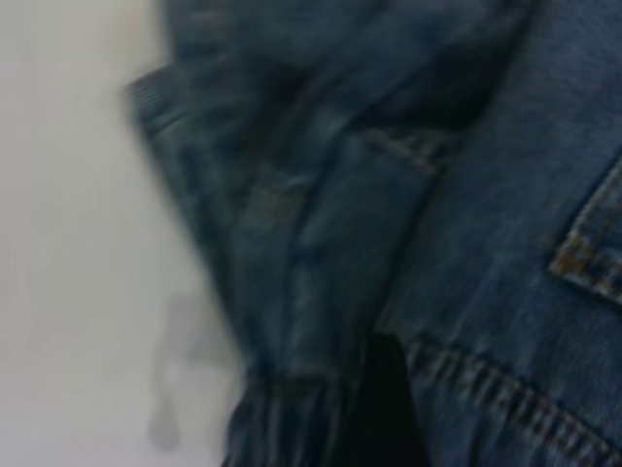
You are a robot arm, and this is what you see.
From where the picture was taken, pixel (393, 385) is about 10.2 cm away.
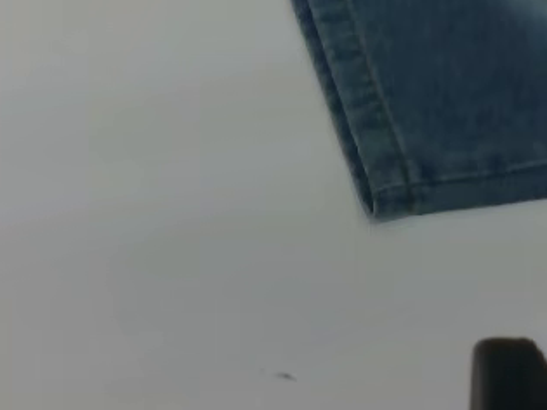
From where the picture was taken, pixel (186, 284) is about 39.8 cm away.
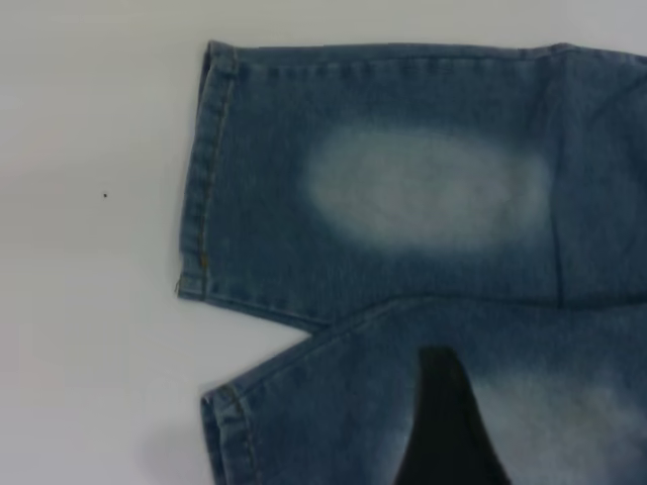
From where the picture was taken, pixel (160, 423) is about 32.2 cm away.
